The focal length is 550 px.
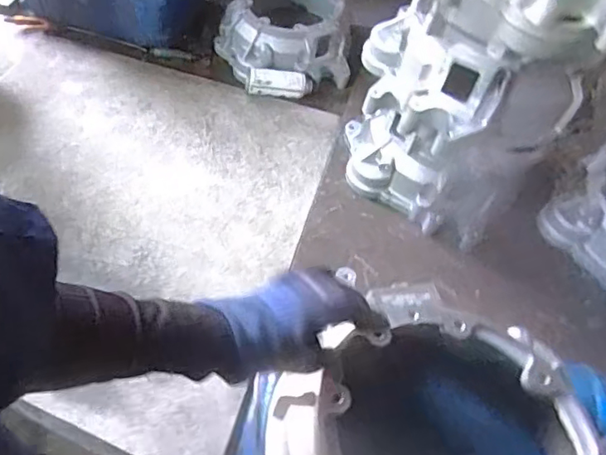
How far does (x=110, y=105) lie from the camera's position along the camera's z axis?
1.16m

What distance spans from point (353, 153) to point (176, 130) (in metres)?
0.38

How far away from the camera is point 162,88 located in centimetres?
121.7

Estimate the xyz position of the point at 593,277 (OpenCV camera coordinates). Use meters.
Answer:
(0.497, 0.078, 1.123)

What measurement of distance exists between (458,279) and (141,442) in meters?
0.62

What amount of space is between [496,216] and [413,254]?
6.39 inches

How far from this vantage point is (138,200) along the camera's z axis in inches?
41.24

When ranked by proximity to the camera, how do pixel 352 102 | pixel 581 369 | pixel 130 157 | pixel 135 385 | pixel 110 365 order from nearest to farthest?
pixel 110 365, pixel 581 369, pixel 135 385, pixel 130 157, pixel 352 102

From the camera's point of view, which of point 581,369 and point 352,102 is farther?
point 352,102

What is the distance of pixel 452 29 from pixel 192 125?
58.0 cm

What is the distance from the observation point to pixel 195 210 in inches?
41.72

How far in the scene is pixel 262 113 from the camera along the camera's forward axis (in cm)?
123.5

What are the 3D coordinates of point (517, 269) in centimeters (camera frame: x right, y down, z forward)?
(36.4, 6.7, 109.0)

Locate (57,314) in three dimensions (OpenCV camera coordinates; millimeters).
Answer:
(-174, 63, 369)

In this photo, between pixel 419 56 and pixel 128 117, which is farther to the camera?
pixel 128 117

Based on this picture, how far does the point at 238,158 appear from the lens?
3.778 ft

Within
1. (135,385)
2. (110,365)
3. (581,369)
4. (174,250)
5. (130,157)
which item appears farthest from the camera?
(130,157)

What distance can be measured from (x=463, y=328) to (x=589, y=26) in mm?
379

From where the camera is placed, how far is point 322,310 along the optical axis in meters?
0.50

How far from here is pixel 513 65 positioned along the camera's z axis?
2.640 feet

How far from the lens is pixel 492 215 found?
3.633 feet

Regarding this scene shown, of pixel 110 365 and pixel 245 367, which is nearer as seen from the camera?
pixel 110 365

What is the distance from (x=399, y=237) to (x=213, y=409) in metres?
0.48
